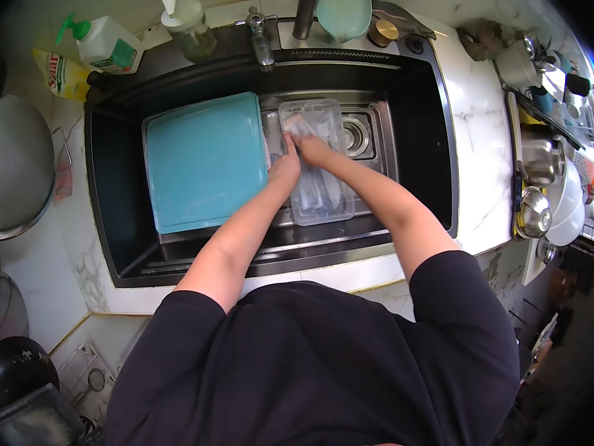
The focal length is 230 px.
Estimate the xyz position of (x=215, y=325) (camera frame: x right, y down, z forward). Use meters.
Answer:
(-0.078, 0.100, 0.196)

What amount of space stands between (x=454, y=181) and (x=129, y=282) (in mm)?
699

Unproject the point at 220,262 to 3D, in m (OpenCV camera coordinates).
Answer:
(-0.092, 0.047, 0.261)

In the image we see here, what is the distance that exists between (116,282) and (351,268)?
0.473 metres

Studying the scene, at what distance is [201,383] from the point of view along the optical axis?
0.127m

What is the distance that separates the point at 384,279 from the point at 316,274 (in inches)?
5.54

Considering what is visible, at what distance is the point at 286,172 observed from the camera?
1.502 feet

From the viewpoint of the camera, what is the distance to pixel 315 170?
1.822 ft

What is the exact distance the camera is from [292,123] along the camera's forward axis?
0.518 metres

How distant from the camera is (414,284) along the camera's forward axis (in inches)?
8.97

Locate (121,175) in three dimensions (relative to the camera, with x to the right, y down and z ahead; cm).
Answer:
(-45.6, -12.7, 45.6)

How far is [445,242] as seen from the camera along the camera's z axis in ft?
0.747

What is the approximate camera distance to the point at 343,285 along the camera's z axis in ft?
1.296

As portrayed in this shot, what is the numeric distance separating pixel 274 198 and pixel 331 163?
142mm

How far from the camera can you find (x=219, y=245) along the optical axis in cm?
27.8

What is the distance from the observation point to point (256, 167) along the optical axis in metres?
0.482

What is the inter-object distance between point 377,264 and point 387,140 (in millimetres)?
361
